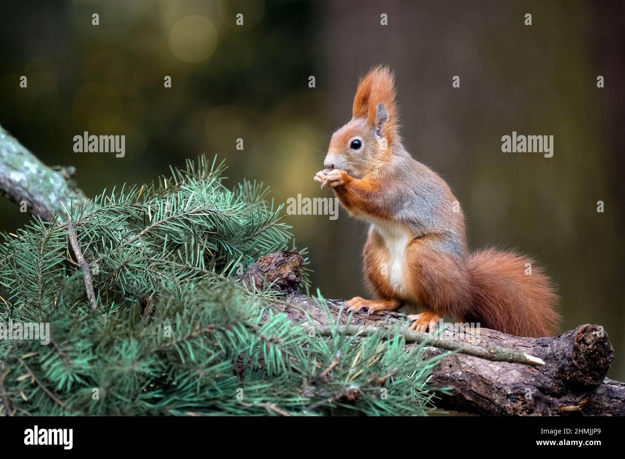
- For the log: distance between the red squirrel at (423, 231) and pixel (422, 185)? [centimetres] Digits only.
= 4.7
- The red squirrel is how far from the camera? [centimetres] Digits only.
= 76.1
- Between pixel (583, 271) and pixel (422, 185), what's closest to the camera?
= pixel (422, 185)
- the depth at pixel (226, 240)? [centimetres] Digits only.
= 73.8
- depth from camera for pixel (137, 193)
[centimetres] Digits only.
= 71.6
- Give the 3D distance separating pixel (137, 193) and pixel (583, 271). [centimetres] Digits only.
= 57.2
